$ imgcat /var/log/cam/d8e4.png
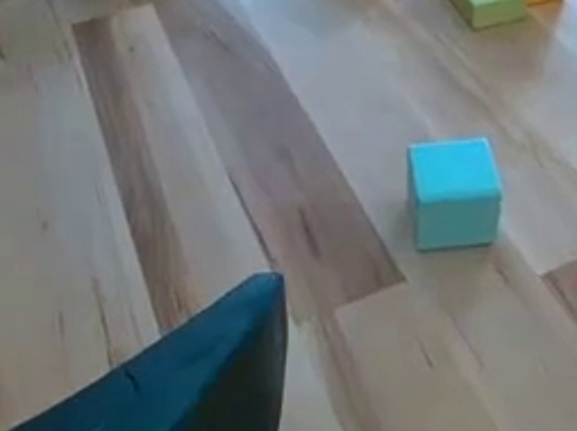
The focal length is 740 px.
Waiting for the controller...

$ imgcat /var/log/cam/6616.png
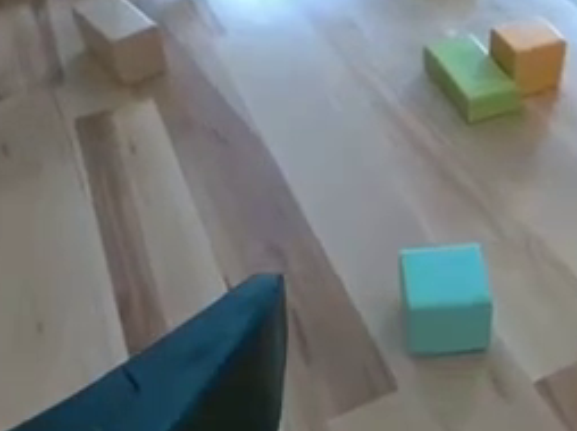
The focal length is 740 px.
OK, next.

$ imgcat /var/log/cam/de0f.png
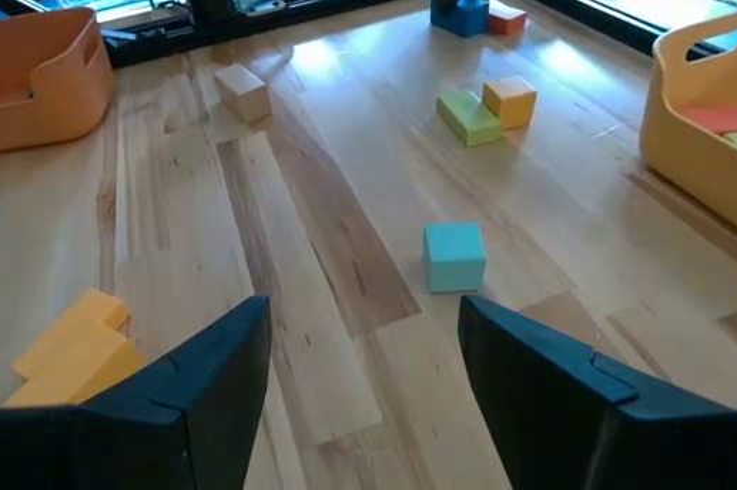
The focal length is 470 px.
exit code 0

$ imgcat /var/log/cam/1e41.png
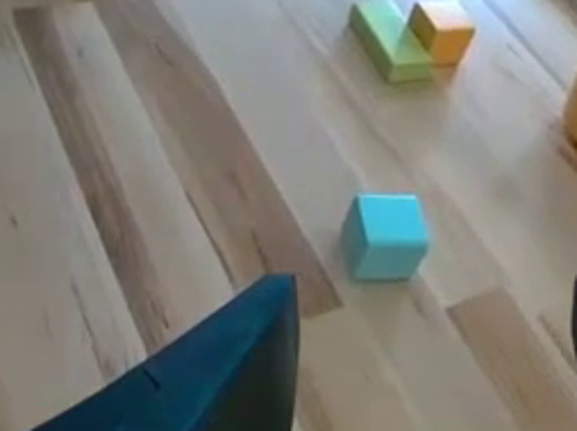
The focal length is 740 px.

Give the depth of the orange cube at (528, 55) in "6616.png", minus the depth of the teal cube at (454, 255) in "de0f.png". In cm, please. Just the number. 13.0
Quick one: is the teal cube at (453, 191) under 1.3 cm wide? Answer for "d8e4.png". no
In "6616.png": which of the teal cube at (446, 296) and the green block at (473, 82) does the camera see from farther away green block
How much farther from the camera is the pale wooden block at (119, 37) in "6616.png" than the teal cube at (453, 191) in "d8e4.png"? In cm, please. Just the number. 14.9
